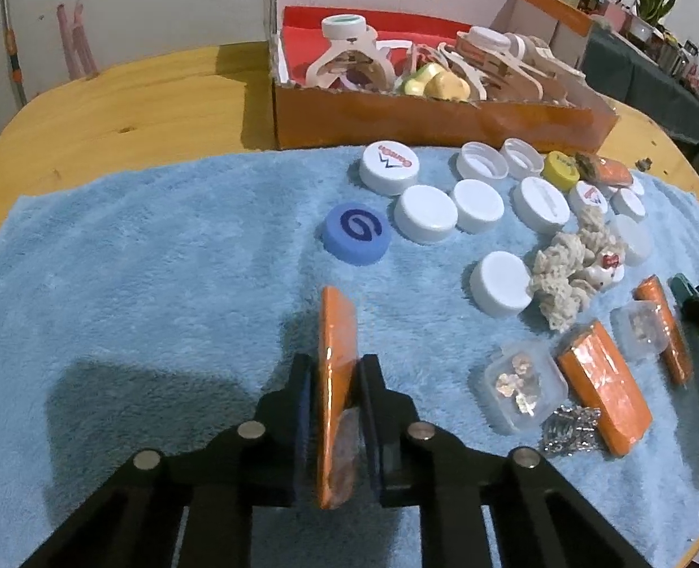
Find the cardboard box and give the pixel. (419,127)
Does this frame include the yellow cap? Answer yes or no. Yes.
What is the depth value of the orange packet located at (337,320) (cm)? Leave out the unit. 11
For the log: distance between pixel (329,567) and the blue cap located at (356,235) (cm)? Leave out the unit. 14
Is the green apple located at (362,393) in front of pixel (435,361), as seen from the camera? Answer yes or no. Not in this picture.
